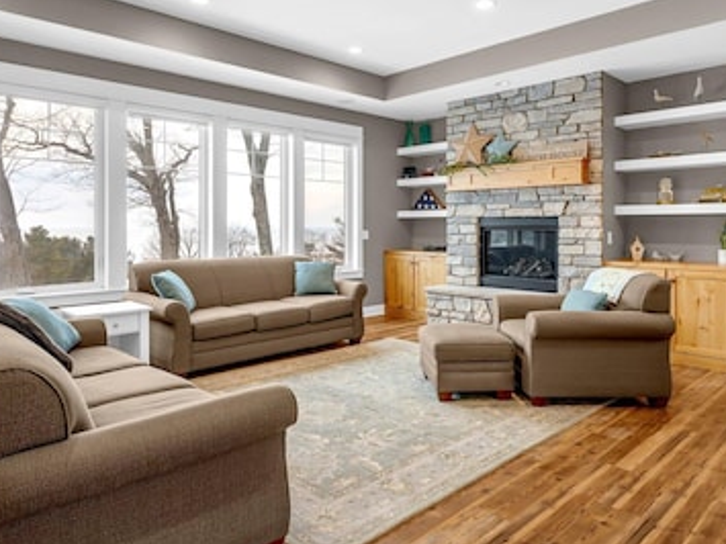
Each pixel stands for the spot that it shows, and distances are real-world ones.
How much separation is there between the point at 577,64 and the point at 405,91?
1.94 metres

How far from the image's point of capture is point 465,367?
3.77 metres

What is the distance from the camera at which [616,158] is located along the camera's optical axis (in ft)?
18.1

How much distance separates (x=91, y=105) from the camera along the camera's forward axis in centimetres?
477

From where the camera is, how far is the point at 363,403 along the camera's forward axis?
3.74 m

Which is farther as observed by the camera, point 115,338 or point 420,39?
point 420,39

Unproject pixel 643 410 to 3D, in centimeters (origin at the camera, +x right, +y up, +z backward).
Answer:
(179, -87, -363)

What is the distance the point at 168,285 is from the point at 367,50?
9.67ft

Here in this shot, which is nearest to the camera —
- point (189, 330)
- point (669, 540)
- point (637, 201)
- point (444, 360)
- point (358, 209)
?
point (669, 540)

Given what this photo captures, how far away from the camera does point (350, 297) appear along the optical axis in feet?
18.3

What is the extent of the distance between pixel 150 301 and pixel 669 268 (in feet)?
14.5

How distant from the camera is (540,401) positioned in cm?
370

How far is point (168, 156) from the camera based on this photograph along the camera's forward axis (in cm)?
541

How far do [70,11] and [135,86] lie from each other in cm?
106

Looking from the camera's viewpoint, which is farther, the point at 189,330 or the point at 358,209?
the point at 358,209

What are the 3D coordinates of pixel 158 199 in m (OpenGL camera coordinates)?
(-2.00, 0.72, -5.39)

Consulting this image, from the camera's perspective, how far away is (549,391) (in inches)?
144

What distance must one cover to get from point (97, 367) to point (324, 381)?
1.75 meters

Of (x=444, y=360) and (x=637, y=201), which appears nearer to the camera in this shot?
(x=444, y=360)

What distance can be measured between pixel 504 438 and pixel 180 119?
4.21 meters

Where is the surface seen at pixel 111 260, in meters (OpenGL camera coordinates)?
(-2.25, 0.11, -4.97)

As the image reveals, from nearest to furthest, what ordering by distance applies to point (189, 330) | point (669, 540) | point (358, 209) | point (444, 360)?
1. point (669, 540)
2. point (444, 360)
3. point (189, 330)
4. point (358, 209)

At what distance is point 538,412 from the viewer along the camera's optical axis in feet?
11.7
